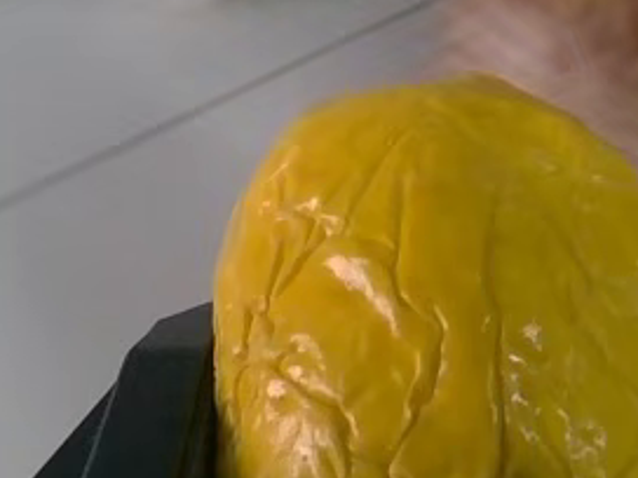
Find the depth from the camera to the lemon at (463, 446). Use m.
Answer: 0.062 m
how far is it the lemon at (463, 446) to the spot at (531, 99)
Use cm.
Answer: 3.5 cm
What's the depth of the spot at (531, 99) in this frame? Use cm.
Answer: 8.3 cm
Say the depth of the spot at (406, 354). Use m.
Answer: 0.065 m
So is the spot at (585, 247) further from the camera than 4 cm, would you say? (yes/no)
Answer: yes
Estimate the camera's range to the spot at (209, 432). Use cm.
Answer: 7.3 cm
